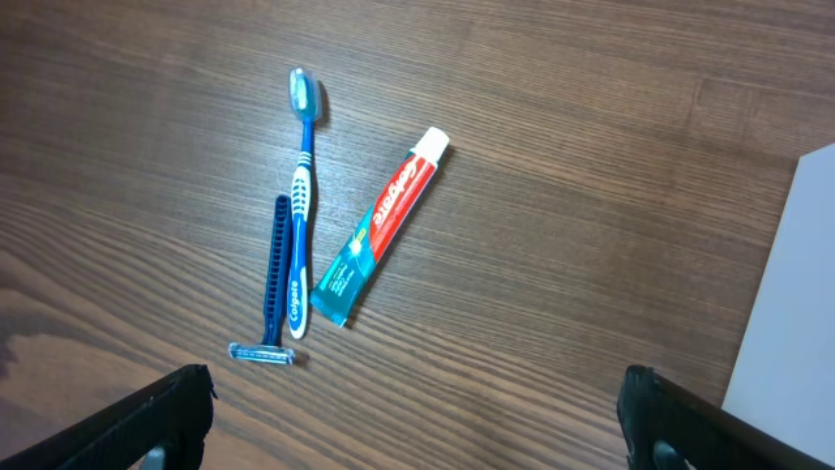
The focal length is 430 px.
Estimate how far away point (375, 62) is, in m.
0.32
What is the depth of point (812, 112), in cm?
27.6
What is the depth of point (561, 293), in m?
0.28
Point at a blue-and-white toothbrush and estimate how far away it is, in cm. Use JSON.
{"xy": [305, 99], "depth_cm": 29.6}
